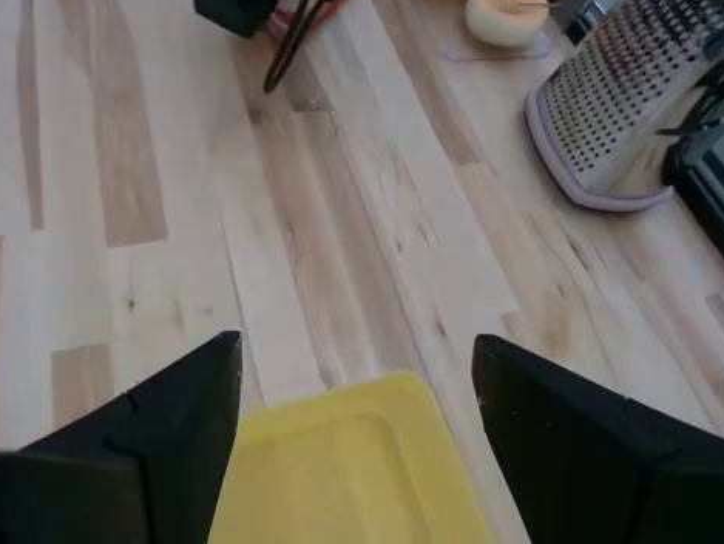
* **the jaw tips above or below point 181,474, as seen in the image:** Above.
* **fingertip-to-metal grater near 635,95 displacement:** Right by 241 mm; up by 46 mm; forward by 317 mm.
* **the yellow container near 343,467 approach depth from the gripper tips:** 168 mm.
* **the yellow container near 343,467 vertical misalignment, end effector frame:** Down by 183 mm.
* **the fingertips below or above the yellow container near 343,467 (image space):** Above.
